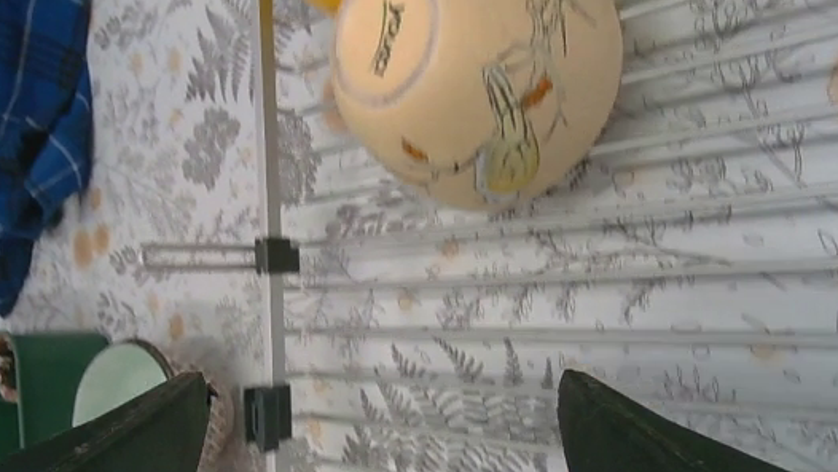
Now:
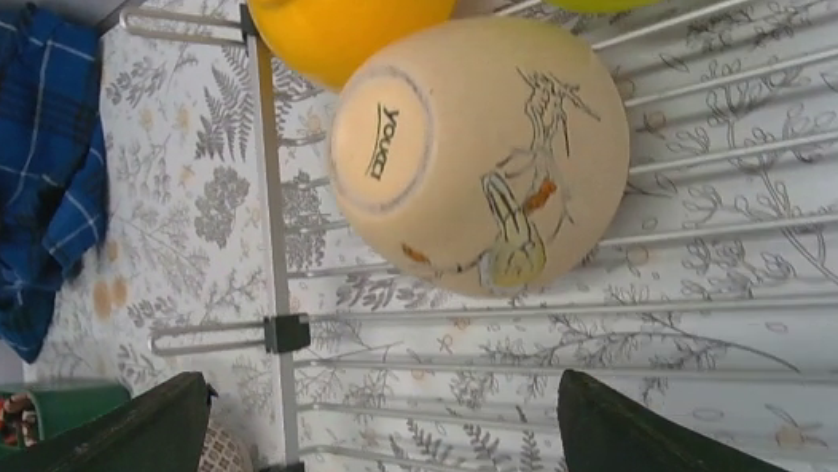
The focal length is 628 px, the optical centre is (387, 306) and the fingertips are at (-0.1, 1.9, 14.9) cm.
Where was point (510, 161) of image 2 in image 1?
[511, 55]
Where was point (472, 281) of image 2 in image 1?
[467, 184]
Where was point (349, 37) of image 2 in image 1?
out of view
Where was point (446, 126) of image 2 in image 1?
[451, 17]
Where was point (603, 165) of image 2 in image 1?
[596, 71]
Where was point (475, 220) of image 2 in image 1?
[474, 114]
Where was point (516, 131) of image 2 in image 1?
[518, 25]
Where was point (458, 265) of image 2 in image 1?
[455, 163]
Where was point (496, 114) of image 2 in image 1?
[499, 7]
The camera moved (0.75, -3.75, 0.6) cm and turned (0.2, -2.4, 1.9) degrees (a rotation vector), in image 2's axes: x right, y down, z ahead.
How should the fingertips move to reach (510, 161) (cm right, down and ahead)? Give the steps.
In image 1: (511, 55)
Lens distortion: small
Without the rotation = (511, 55) rotated by (-0.2, 2.4, -1.9) degrees = (530, 51)
Shift in y = 51 - 161 = -110 px
Pixels from centre = 51 - 306 = -255 px
Depth = (focal length * move down - pixels from centre * move ahead) / shift = (628 * (-3.75) - (-255) * 0.6) / (-110) = (-2355 - (-153)) / (-110) = -2202 / (-110) = 20.0 cm
Right of the camera = (x - centre x) * depth / focal length = (510 - 387) * 20.0 / 628 = 3.9 cm
Down from the camera = (y - centre y) * depth / focal length = (161 - 306) * 20.0 / 628 = -4.6 cm
Offset = (right, down, depth) - fingertips = (3.9, -4.6, 20.0) - (-0.1, 1.9, 14.9) = (4.0, -6.5, 5.1) cm
Between the fingers? no
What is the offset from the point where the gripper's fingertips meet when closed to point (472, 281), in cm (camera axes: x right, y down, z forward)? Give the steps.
In image 1: (467, 184)
Lens distortion: small
Without the rotation = (467, 184) rotated by (-0.2, 2.4, -1.9) degrees = (490, 182)
Shift in y = 182 - 281 = -99 px
Pixels from centre = 182 - 306 = -124 px
Depth = (focal length * move down - pixels from centre * move ahead) / shift = (628 * (-3.75) - (-124) * 0.6) / (-99) = (-2355 - (-74.4)) / (-99) = -2280.6 / (-99) = 23.0 cm
Right of the camera = (x - centre x) * depth / focal length = (472 - 387) * 23.0 / 628 = 3.1 cm
Down from the camera = (y - centre y) * depth / focal length = (281 - 306) * 23.0 / 628 = -0.9 cm
Offset = (right, down, depth) - fingertips = (3.1, -0.9, 23.0) - (-0.1, 1.9, 14.9) = (3.2, -2.8, 8.1) cm
Between the fingers? no
